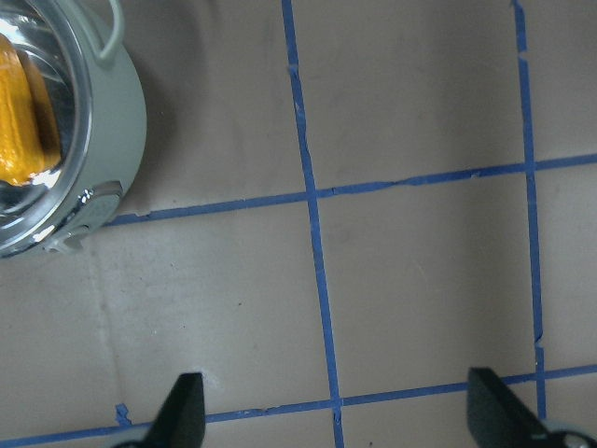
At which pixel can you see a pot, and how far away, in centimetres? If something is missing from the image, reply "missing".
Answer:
(117,121), 36.2 cm
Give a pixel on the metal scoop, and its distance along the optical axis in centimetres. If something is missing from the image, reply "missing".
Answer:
missing
